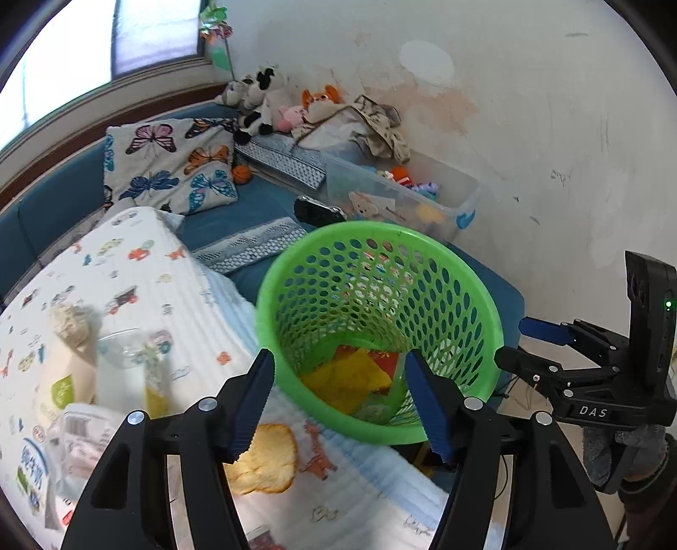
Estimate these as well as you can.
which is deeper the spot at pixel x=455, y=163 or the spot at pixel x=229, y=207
spot at pixel x=229, y=207
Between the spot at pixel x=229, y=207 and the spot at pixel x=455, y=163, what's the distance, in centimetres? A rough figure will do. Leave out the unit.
81
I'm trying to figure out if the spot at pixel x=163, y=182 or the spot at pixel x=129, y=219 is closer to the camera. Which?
spot at pixel x=129, y=219
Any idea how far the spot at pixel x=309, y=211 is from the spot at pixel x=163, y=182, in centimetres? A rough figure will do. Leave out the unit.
59
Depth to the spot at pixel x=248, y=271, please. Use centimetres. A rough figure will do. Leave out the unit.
68
